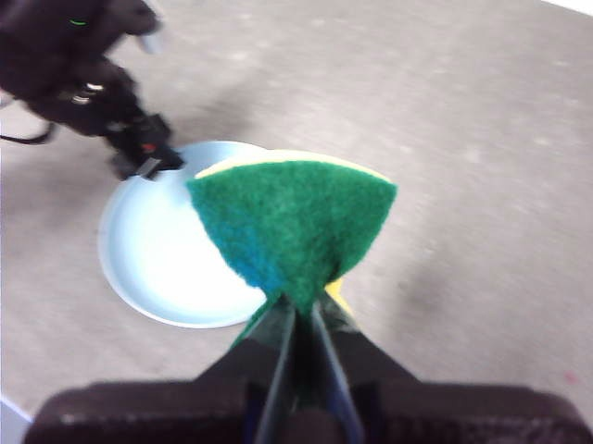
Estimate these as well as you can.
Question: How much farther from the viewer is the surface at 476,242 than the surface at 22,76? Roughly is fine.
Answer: That's about 0.15 m.

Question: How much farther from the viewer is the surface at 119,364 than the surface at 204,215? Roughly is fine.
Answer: That's about 0.21 m.

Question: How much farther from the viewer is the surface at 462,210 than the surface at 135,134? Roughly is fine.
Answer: That's about 0.09 m.

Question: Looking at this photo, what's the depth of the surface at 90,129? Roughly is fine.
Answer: Approximately 0.32 m.

